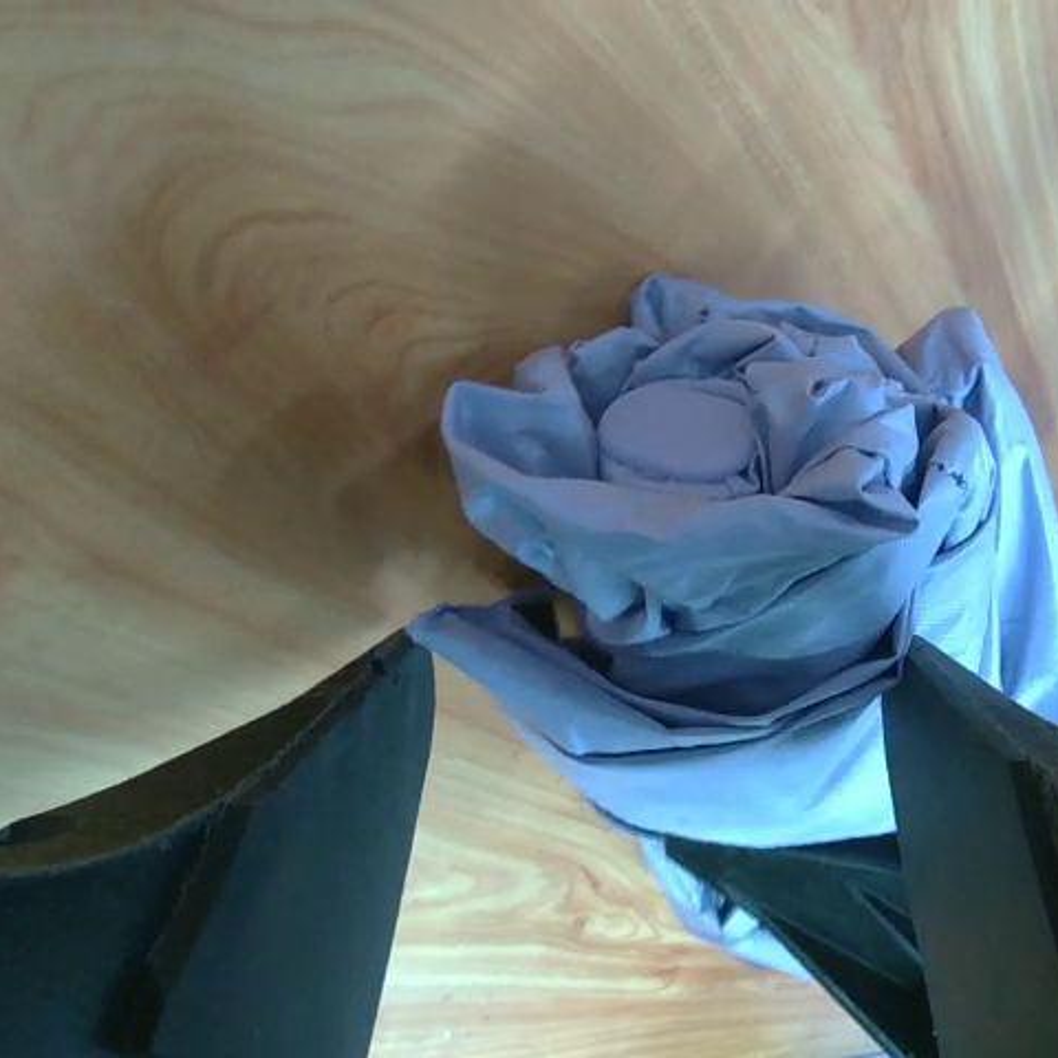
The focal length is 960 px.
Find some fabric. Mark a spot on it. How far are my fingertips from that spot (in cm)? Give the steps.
Where the fingertips would meet: pixel (656, 650), depth ≈ 14.9 cm
Fabric: pixel (761, 479), depth ≈ 13.6 cm
Ahead = object depth - fingertip depth = 13.6 - 14.9 = -1.3 cm
Right of the fingertips ≈ 1.5 cm
Down from the fingertips ≈ -2.6 cm
Distance = √(ahead² + right² + down²) = √((-1.3)² + 1.5² + (-2.6)²) = 3.3 cm
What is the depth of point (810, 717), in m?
0.139
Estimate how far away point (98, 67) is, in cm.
9.6
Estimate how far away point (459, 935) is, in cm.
21.4
